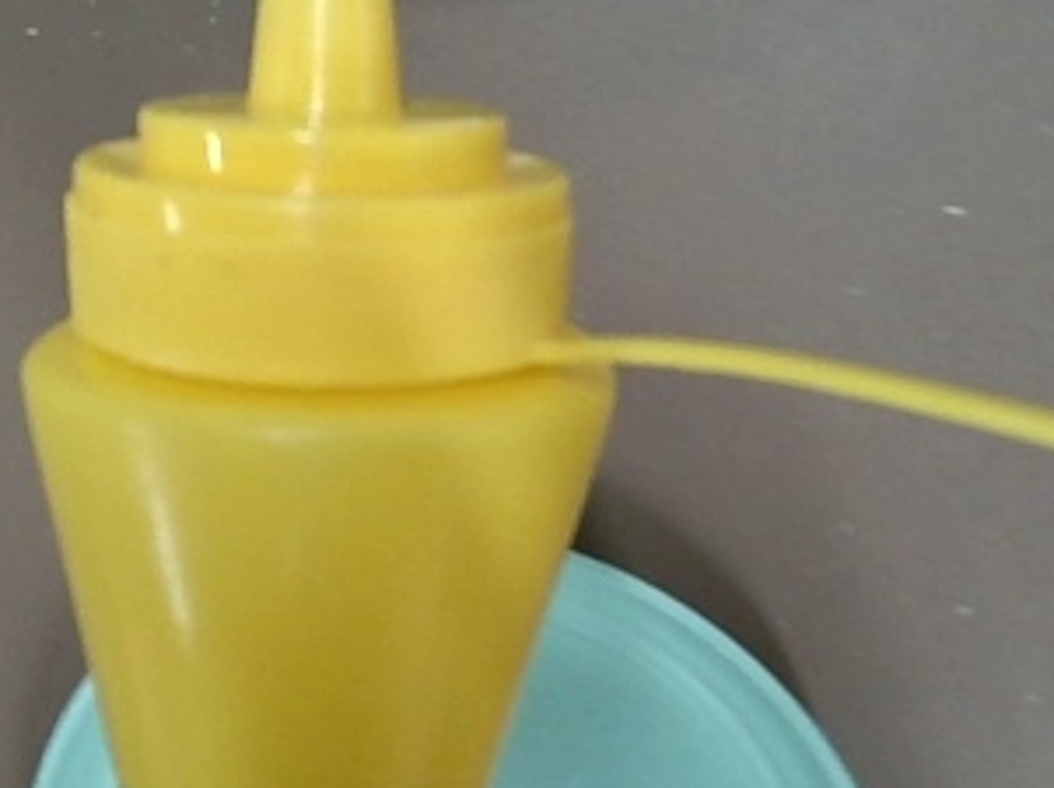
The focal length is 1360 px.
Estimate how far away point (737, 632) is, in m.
0.295
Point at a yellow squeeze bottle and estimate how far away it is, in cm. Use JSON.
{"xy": [316, 471], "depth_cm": 9.0}
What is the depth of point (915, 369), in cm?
27.5
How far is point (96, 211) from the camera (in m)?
0.092
